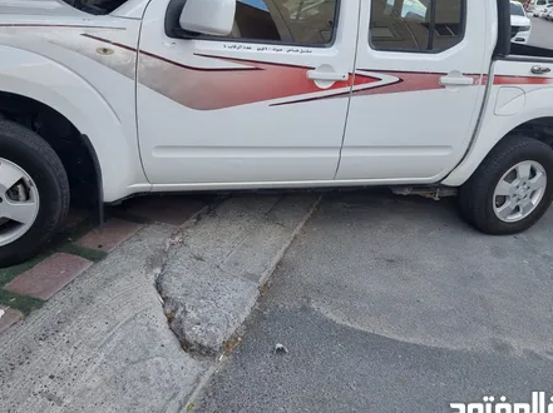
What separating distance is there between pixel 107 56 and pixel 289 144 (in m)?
1.18

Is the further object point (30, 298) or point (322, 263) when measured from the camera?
point (322, 263)

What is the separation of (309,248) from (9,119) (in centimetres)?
202

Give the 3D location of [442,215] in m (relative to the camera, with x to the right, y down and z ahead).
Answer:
(1.32, 0.07, 4.89)

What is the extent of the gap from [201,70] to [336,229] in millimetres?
1709

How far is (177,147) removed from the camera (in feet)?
11.1

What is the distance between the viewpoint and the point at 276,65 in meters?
3.38

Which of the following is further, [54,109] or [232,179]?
[232,179]

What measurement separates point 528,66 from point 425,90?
782 mm

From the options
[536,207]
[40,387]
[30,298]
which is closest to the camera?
[40,387]

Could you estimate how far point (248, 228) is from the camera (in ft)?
13.6

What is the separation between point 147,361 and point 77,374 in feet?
1.02

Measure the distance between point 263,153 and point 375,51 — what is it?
0.90 metres

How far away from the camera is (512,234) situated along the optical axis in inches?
184

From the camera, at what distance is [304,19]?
351 cm

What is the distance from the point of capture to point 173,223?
4.03m

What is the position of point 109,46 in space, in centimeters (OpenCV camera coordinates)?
(-85, -81, 302)

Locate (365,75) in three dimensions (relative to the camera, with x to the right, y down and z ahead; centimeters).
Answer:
(53, -78, 360)

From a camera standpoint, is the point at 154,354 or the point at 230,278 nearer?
the point at 154,354

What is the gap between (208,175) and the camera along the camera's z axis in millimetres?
3567

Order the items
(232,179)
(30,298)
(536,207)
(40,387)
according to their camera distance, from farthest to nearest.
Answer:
(536,207)
(232,179)
(30,298)
(40,387)

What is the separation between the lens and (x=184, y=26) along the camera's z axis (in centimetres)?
302

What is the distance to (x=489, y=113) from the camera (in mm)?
4066
